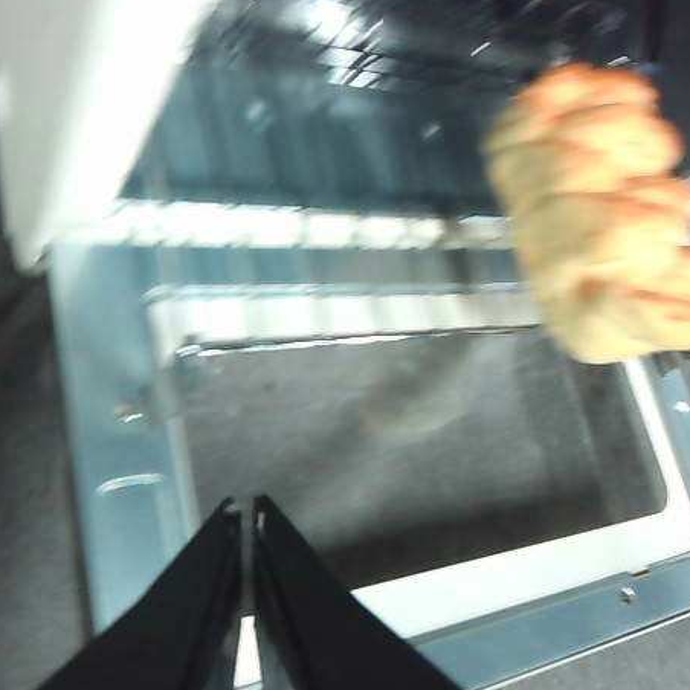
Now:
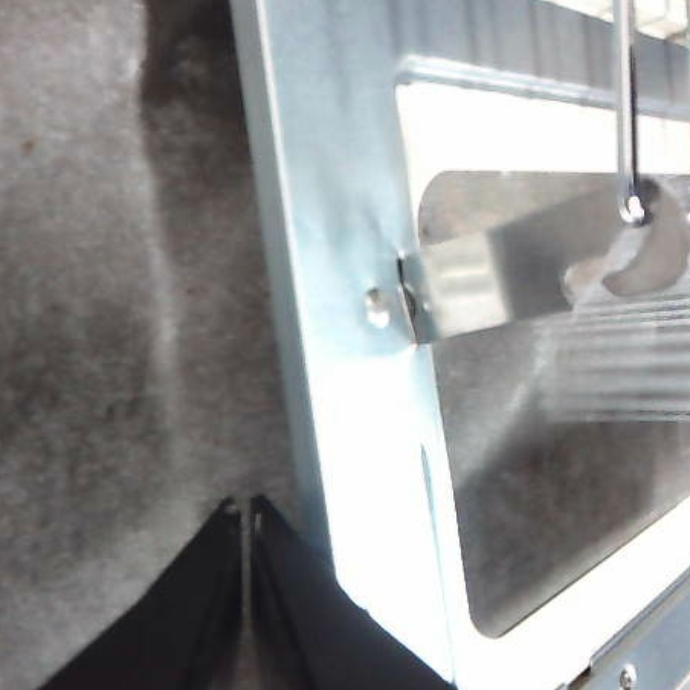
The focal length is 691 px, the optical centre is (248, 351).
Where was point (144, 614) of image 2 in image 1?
on the gripper
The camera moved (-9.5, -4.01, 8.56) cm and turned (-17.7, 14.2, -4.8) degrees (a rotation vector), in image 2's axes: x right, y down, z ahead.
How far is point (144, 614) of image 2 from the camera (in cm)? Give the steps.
Same point in image 1: it moves with the camera, so can't triangulate
Estimated depth: about 8.1 cm
